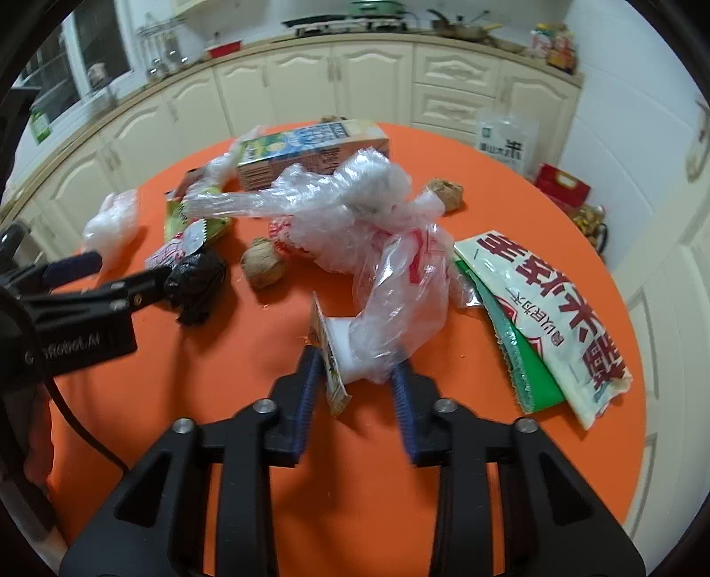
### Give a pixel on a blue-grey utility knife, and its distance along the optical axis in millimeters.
I can't find the blue-grey utility knife in this picture.

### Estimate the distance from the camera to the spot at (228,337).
127 mm

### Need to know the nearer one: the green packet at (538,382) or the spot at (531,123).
The green packet at (538,382)

